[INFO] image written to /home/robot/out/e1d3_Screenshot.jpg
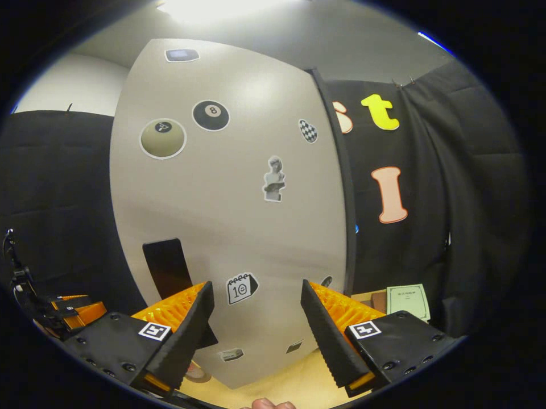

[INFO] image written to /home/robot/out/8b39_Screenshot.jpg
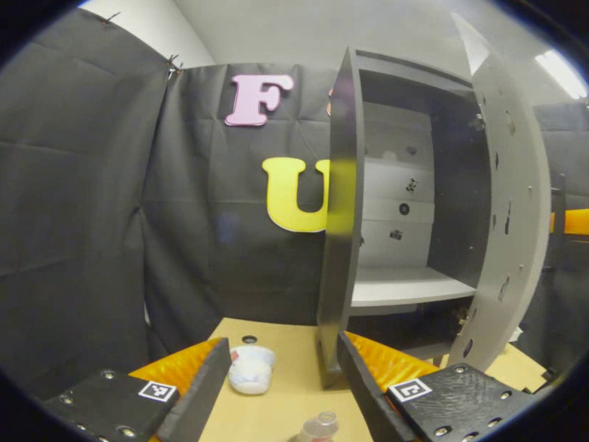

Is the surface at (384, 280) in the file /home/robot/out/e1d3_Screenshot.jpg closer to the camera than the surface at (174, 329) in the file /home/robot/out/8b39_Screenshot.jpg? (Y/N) Y
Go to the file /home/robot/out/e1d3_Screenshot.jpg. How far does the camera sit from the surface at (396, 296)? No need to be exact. 21 cm
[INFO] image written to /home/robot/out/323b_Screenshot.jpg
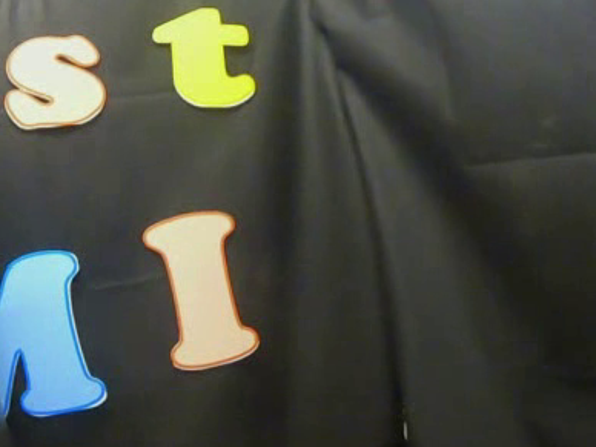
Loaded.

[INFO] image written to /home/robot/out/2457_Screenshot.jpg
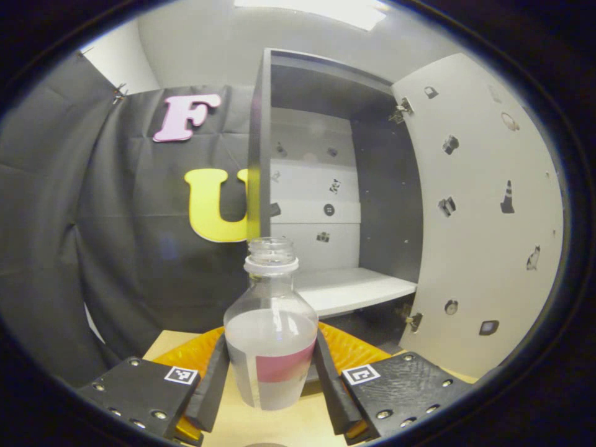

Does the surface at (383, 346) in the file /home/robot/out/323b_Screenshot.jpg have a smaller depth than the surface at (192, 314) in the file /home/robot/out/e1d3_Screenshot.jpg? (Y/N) N
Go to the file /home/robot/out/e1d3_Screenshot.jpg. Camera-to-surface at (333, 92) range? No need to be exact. 34 cm
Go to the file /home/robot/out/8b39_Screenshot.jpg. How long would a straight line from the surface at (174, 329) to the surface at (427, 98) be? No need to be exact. 140 cm
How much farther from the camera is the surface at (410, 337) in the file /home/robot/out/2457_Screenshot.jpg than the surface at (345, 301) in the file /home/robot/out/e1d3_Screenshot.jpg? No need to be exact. 27 cm
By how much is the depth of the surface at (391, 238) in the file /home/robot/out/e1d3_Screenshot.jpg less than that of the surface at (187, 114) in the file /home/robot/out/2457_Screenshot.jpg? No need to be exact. 36 cm
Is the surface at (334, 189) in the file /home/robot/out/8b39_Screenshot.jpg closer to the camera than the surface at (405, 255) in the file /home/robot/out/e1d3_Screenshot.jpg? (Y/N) N
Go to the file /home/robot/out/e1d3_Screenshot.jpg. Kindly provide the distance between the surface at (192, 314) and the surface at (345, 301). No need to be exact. 10 cm
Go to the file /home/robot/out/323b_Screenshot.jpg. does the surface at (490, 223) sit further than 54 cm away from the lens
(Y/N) N
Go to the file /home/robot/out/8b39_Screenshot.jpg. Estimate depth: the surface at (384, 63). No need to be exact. 41 cm
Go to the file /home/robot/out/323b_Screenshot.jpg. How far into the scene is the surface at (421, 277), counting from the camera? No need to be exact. 35 cm
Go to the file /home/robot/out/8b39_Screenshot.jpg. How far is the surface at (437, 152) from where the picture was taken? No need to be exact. 67 cm
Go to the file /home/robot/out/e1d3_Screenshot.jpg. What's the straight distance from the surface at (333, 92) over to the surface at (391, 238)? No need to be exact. 40 cm
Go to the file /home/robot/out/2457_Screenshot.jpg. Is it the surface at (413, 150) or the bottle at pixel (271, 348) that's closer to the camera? The bottle at pixel (271, 348)
